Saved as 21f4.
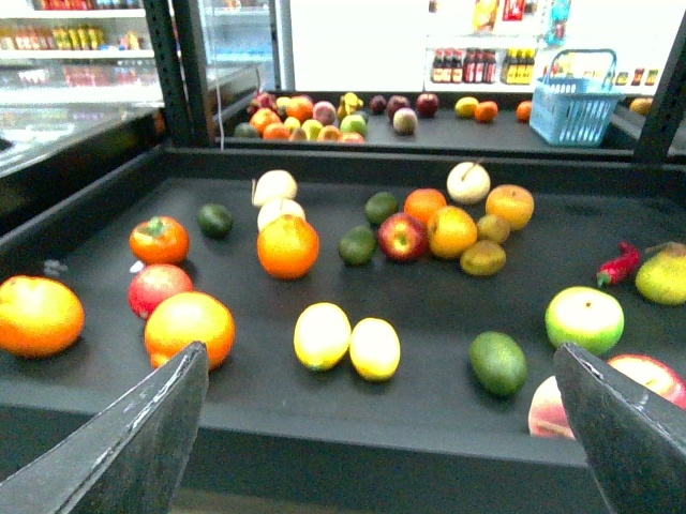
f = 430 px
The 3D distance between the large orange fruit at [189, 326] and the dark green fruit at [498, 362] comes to 13.2in.
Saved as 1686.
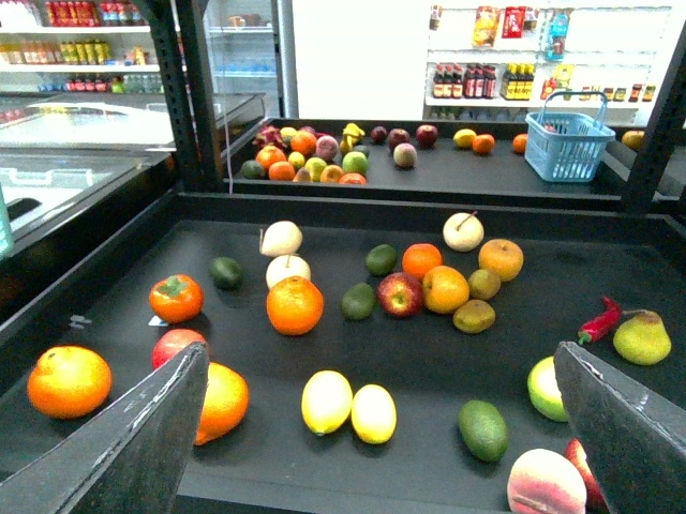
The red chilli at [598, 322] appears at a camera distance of 27.5in.
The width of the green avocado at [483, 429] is 2.3in.
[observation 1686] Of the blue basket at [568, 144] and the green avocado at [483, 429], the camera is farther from the blue basket.
